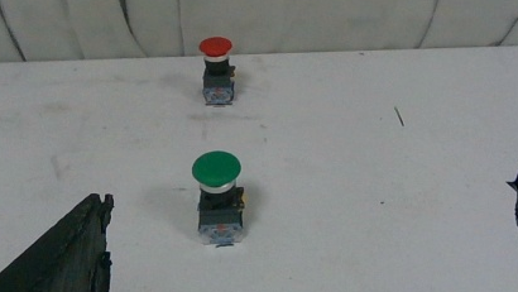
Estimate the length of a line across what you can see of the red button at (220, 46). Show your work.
True size: about 3.6 cm
Opposite edges: (200, 46), (231, 46)
Size in pixels = 231 - 200 = 31 px
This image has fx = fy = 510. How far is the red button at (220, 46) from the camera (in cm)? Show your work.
Depth = focal length * true size / size in pixels = 510 * 3.6 / 31 = 59.2 cm
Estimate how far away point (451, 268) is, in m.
0.40
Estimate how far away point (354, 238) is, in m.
0.42
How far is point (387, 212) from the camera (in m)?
0.45
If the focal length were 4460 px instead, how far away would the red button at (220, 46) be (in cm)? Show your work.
Depth = focal length * true size / size in pixels = 4460 * 3.6 / 31 = 517.9 cm
